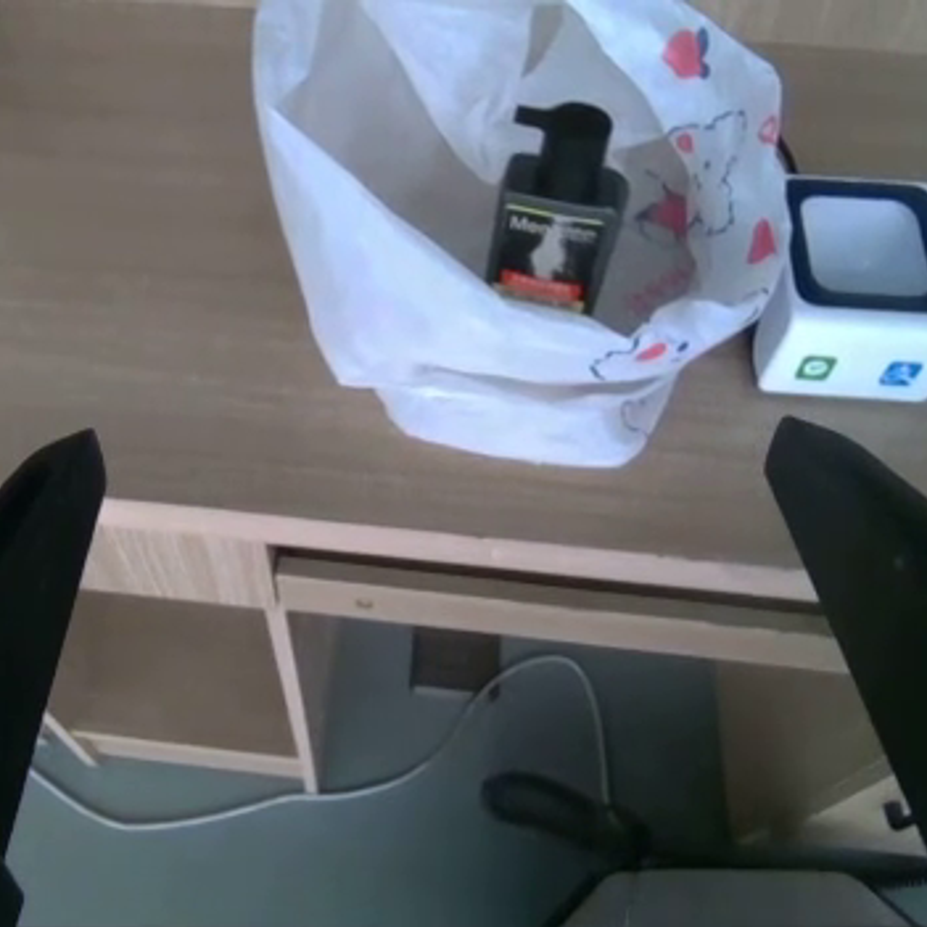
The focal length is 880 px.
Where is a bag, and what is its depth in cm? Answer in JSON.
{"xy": [394, 80], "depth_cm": 52.3}
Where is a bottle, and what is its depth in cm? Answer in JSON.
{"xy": [566, 194], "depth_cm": 41.9}
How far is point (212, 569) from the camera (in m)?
0.53
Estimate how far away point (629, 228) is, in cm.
54.9
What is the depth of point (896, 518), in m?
0.10
